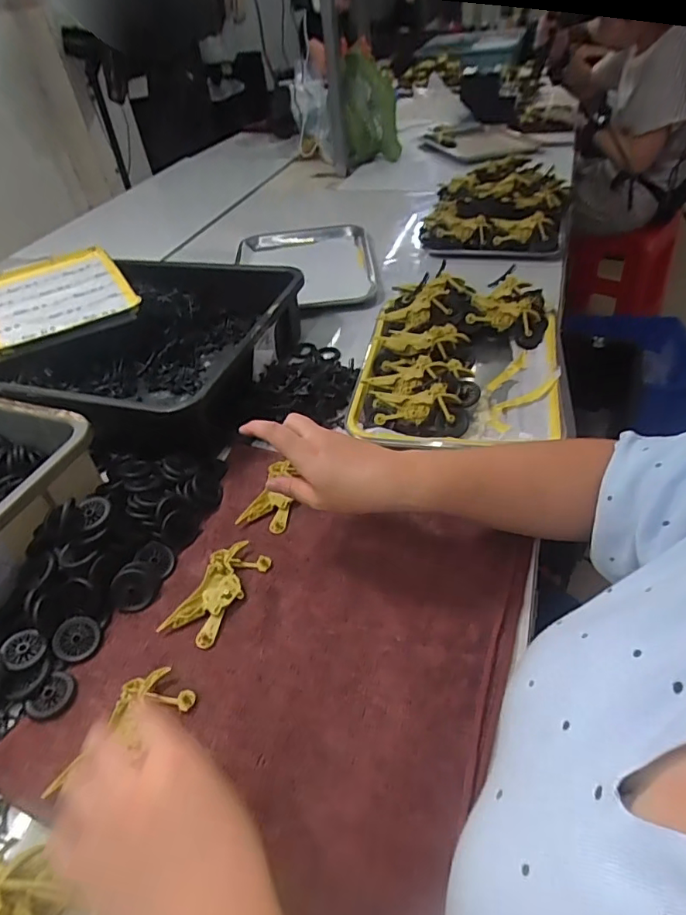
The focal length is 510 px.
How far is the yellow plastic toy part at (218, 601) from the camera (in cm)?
46.9
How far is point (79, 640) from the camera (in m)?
0.440
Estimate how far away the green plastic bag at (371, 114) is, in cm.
142.8
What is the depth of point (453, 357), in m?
0.646
